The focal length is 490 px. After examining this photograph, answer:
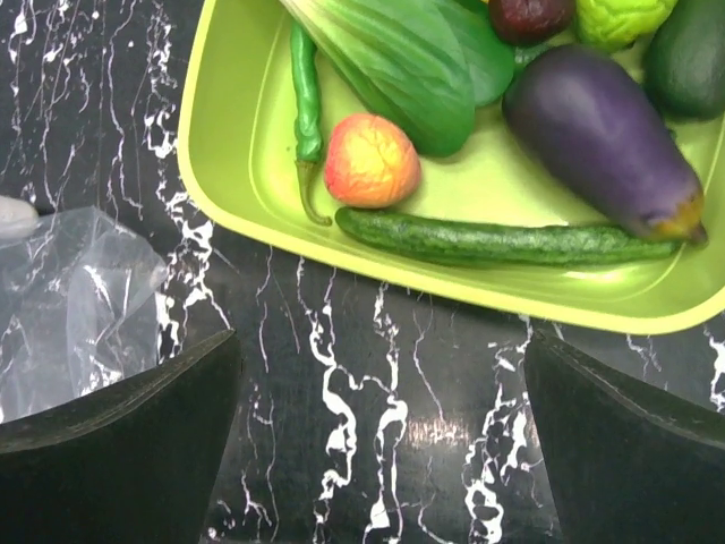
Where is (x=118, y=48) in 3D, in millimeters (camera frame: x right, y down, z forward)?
(-215, -197, 443)

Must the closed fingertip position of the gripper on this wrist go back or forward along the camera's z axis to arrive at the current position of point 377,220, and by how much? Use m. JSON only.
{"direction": "forward", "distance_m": 0.195}

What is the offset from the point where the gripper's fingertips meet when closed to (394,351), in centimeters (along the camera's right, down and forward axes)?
(1.8, 3.8, 21.3)

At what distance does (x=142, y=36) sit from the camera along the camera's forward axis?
0.438m

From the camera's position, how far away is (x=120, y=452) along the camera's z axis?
84 mm

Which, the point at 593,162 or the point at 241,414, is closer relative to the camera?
the point at 593,162

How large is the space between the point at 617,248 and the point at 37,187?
0.480 metres

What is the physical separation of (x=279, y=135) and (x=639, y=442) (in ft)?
1.179

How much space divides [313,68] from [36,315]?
32.3cm

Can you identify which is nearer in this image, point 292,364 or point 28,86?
point 292,364

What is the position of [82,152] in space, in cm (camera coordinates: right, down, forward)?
(-24.6, -10.5, 44.4)

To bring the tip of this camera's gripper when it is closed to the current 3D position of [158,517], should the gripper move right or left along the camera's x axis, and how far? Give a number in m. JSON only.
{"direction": "left", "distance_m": 0.046}

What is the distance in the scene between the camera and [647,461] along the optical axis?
0.077 metres

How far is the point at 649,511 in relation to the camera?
0.076 m

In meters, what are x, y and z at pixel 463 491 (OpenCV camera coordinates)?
(0.072, 0.156, 0.342)

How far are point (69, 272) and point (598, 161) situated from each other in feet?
1.397

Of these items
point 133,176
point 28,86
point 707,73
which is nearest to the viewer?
point 707,73

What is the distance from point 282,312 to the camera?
386 mm

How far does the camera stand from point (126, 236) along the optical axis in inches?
16.73

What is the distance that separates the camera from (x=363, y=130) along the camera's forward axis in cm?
31.4

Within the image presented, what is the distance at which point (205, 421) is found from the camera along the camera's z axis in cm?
12.2

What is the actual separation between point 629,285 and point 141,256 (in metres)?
0.377

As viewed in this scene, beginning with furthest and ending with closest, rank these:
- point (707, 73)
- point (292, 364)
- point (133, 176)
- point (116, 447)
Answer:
point (133, 176), point (292, 364), point (707, 73), point (116, 447)

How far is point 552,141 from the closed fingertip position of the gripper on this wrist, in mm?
199

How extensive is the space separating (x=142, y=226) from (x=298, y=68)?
0.190 meters

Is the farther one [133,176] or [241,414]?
[133,176]

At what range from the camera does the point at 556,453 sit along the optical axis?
0.120 meters
